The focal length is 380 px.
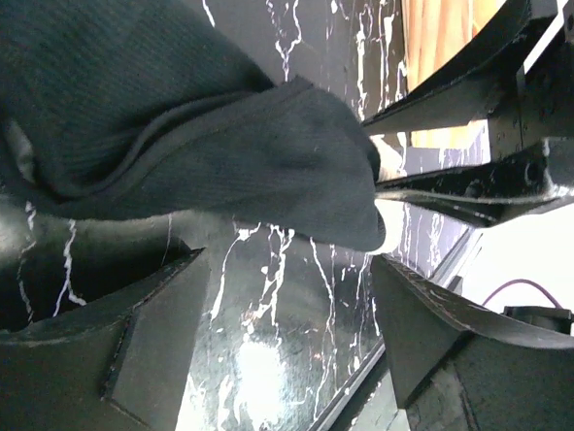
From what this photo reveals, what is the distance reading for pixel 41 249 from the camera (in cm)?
10.6

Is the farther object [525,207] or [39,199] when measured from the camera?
[525,207]

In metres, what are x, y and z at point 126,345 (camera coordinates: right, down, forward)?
(-0.034, 0.027, 0.080)

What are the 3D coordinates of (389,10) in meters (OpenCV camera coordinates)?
(0.075, -0.150, 0.273)

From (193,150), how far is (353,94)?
0.490ft

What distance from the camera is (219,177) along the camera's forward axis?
0.13 metres

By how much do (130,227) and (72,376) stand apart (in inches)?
2.84

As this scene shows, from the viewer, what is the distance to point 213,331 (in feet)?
0.54

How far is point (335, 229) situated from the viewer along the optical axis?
0.20 metres

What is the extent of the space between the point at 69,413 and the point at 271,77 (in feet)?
0.50

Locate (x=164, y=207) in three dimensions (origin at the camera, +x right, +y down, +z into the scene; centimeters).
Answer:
(-3.9, -0.3, 12.1)

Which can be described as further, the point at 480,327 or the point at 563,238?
the point at 563,238

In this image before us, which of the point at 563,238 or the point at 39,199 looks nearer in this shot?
the point at 39,199

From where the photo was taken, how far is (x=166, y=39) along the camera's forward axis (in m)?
0.12

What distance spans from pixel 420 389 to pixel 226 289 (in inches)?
3.80

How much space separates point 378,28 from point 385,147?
3.27 inches

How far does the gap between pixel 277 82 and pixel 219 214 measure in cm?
7.0

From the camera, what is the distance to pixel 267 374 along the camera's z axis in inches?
7.91

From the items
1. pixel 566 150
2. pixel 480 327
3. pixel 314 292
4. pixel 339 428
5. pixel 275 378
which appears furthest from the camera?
pixel 339 428

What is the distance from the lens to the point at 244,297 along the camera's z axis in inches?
7.02

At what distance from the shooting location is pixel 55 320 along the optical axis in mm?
79

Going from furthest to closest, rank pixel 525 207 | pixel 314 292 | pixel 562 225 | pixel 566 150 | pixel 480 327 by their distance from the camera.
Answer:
pixel 562 225 > pixel 314 292 > pixel 525 207 > pixel 566 150 > pixel 480 327

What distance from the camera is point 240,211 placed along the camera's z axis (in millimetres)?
164
